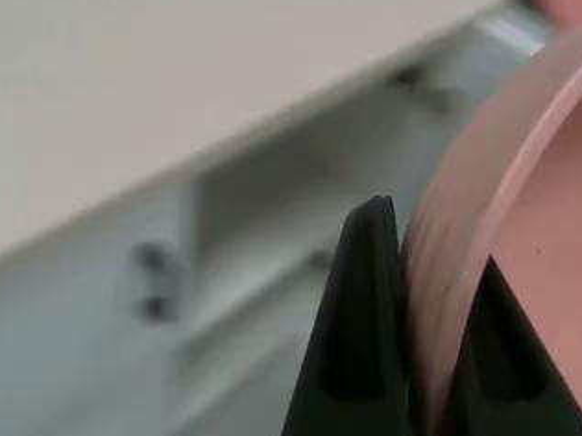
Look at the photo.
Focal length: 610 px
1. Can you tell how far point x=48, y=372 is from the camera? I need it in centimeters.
48.8
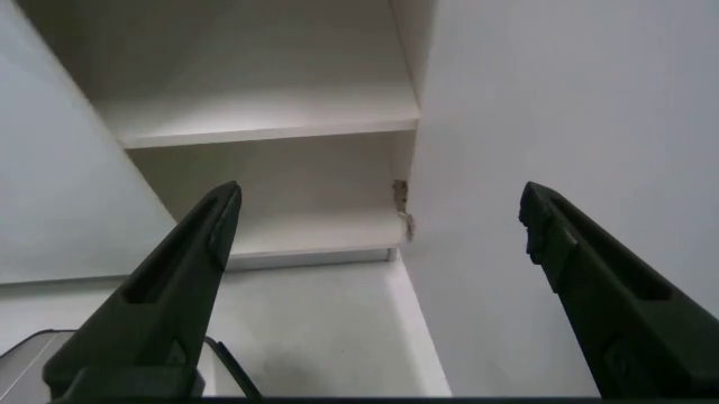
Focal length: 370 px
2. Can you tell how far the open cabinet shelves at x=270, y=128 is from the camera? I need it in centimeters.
43.7
